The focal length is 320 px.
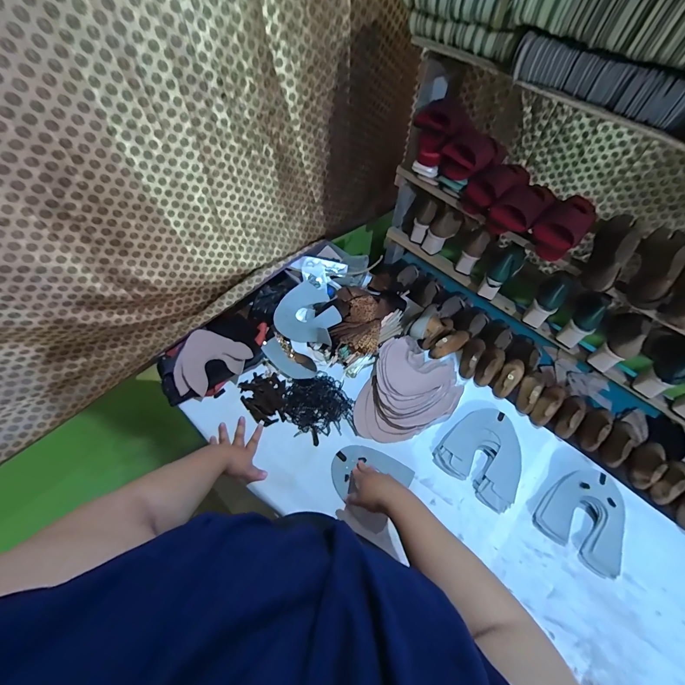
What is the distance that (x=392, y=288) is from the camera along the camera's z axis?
1031 mm

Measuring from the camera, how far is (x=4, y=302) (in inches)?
21.88

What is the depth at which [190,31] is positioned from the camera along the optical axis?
0.513 meters

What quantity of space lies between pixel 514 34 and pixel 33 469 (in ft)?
4.905

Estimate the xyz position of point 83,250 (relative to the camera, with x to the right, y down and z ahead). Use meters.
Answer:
(-0.488, -0.173, 0.601)

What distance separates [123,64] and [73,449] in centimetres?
99.5

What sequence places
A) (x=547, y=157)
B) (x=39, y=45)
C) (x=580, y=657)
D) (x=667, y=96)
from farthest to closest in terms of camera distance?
(x=547, y=157), (x=580, y=657), (x=667, y=96), (x=39, y=45)

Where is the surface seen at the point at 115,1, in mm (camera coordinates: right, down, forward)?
(-313, -470, 440)

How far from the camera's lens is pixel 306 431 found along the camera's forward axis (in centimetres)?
75.9

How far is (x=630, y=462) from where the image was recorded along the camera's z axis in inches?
29.46

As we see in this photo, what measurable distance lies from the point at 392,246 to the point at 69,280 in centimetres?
91.5

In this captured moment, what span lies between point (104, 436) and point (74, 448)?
7.7 centimetres

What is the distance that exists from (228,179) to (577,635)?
113.6 centimetres

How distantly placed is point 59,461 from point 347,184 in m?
1.195

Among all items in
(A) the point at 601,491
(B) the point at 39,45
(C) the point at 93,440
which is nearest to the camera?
(B) the point at 39,45

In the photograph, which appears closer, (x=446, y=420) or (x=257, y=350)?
(x=446, y=420)

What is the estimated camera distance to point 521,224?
2.244 feet

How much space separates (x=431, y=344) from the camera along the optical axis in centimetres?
89.4

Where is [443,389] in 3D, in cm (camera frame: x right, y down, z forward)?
(25.3, 11.7, 80.0)

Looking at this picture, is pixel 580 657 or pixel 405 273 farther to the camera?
pixel 405 273

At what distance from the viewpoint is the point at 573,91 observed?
535 millimetres

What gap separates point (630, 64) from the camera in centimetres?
47.8

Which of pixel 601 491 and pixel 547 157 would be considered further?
pixel 547 157
